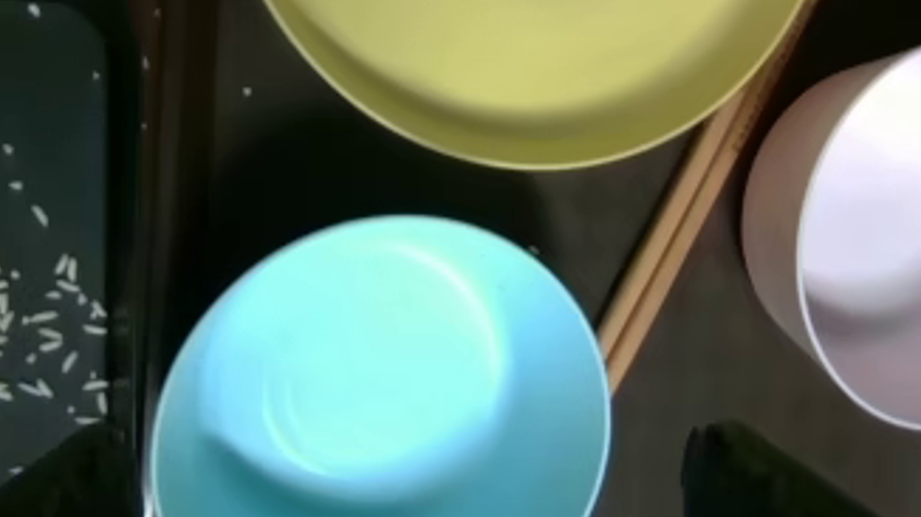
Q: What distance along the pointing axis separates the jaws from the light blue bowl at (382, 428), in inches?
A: That'd be 5.6in.
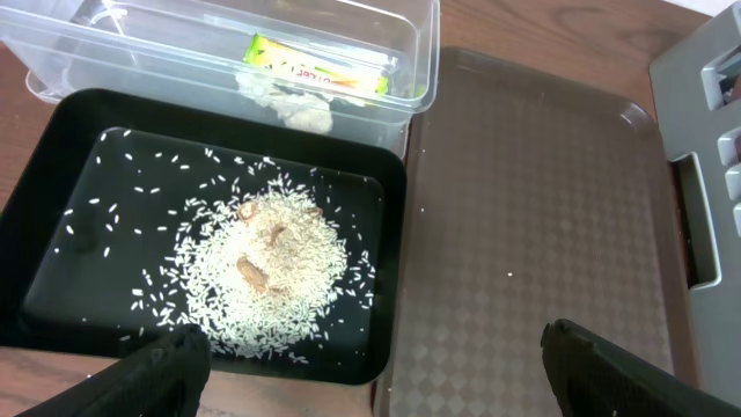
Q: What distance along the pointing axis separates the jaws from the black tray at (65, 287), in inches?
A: That'd be 5.7in.
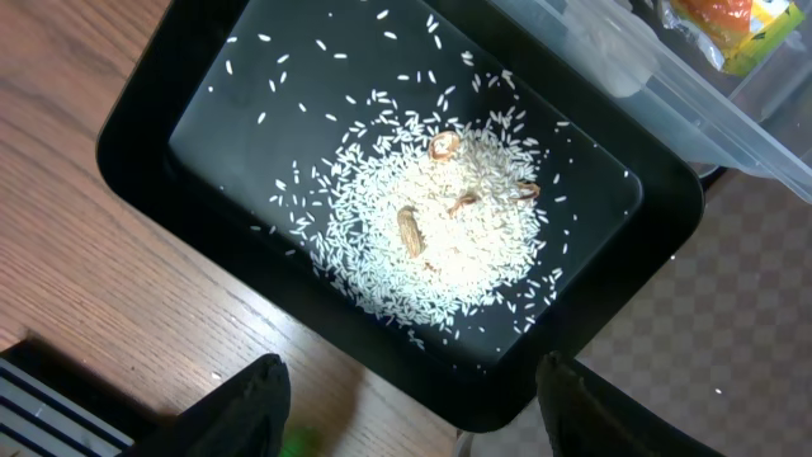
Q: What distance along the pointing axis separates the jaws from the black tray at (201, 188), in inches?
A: That'd be 6.5in.
